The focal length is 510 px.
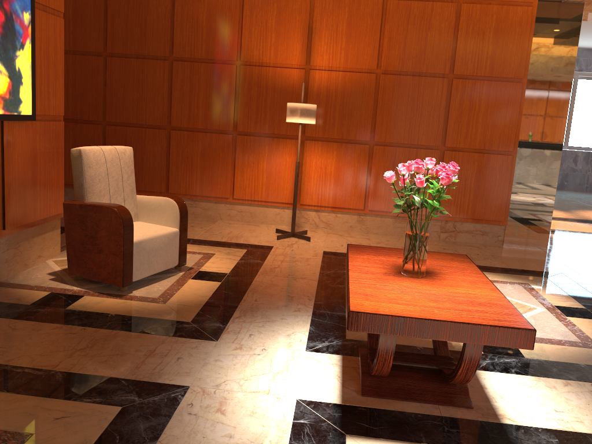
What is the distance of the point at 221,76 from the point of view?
19.5 feet

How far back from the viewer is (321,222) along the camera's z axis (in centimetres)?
613

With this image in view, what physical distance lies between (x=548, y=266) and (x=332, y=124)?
273cm

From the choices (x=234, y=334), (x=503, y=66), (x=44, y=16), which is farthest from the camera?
(x=503, y=66)

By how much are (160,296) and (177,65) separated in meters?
3.34

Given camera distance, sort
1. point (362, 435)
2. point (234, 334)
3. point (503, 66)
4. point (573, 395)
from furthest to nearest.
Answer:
point (503, 66) > point (234, 334) > point (573, 395) > point (362, 435)

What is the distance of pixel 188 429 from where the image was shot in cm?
208

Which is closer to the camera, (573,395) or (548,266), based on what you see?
(573,395)

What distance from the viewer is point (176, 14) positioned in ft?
19.3

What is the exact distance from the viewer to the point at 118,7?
5.93m

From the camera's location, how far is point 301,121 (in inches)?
200

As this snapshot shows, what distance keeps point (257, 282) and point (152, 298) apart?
0.84 m

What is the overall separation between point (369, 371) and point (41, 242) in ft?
9.44

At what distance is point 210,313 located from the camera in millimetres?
3295

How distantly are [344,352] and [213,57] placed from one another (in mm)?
4127

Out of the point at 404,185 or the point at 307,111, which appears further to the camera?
the point at 307,111

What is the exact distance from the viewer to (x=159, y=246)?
383 centimetres

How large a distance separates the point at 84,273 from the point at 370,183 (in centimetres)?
339

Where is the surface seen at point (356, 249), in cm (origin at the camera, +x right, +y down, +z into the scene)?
(36, 28, 304)

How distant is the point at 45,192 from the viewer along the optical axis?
4.00m

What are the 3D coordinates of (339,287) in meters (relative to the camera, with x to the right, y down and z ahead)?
(0.34, 0.67, 4.00)

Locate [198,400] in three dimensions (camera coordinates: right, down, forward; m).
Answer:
(-0.44, 0.89, 2.29)

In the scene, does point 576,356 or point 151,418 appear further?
point 576,356
